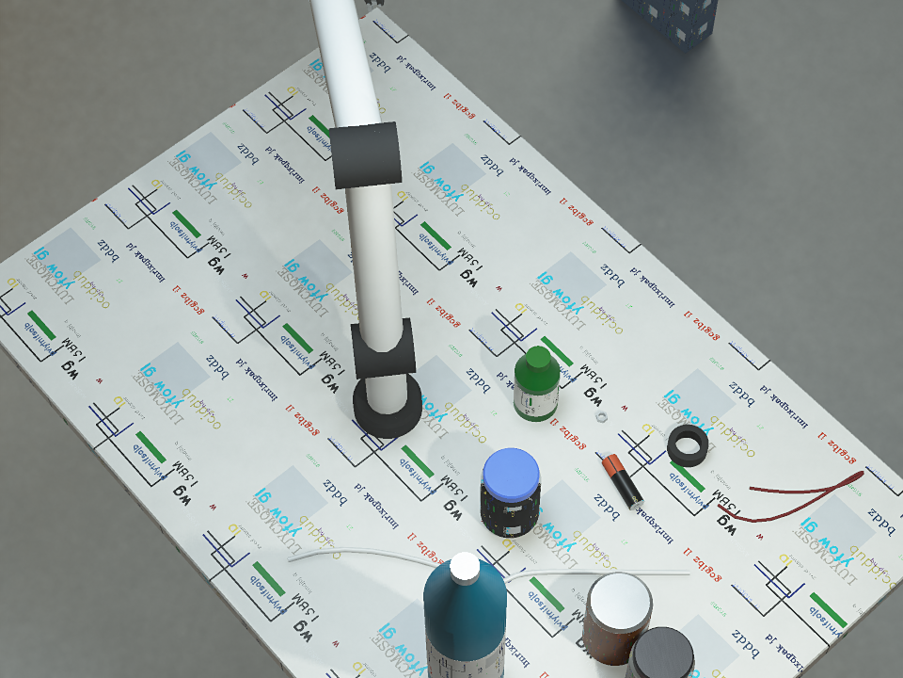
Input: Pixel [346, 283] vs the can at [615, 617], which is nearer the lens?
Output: The can at [615, 617].
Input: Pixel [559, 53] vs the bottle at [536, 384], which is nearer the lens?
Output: The bottle at [536, 384].
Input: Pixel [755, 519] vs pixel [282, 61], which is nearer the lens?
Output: Pixel [755, 519].
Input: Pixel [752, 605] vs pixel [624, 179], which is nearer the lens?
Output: Pixel [752, 605].
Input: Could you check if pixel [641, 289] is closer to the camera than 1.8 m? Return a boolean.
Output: False
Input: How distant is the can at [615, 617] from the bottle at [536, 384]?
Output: 0.32 m.
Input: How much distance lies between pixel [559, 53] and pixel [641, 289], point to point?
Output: 1.34 m.
